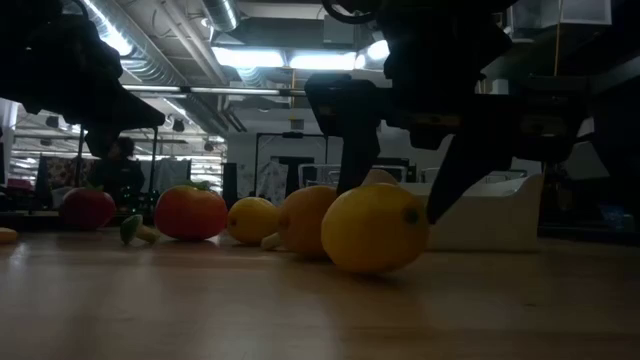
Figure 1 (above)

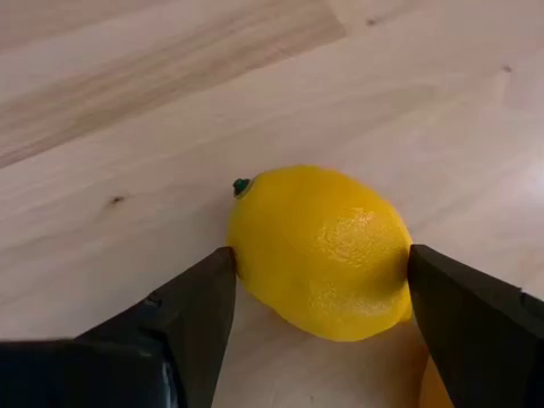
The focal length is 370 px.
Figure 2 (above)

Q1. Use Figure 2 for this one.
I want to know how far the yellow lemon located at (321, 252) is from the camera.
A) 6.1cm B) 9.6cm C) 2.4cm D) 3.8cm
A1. B) 9.6cm

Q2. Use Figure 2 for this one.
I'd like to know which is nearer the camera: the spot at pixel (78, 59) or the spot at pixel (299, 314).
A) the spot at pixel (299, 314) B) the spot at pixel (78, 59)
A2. A) the spot at pixel (299, 314)

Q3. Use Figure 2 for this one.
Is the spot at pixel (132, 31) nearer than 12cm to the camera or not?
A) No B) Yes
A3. A) No

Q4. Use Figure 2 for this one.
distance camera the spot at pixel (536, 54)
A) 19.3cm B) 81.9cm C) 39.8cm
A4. A) 19.3cm

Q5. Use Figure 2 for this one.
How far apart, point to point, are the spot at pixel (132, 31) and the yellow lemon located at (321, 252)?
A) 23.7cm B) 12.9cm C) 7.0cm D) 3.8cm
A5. B) 12.9cm

